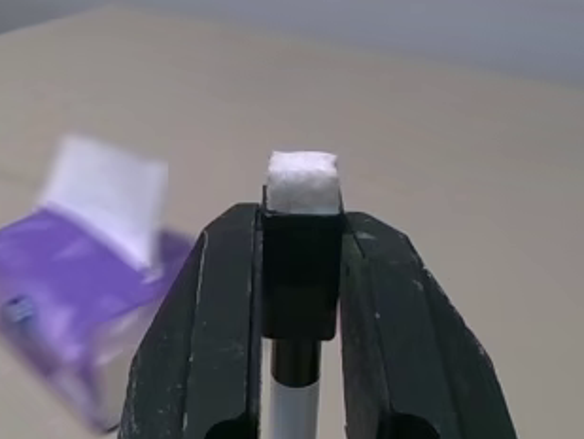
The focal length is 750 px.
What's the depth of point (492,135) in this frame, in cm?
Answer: 81.6 cm
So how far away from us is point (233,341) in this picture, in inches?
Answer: 3.6 in
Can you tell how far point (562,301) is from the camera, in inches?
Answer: 20.8 in
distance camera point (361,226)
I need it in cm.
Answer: 11.6 cm
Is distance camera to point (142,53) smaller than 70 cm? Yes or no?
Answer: No
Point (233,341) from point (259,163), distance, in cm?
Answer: 59.9 cm
